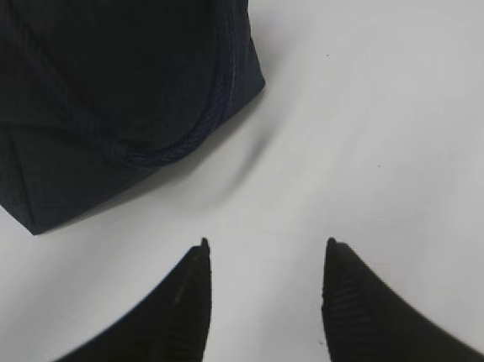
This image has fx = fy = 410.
Tell me whether the bag fabric at (116, 86) sits left of the fingers. Answer yes or no. Yes
Is the bag fabric at (116, 86) still farther away than 24 centimeters along the line the tool tip is pointing? Answer yes or no. No
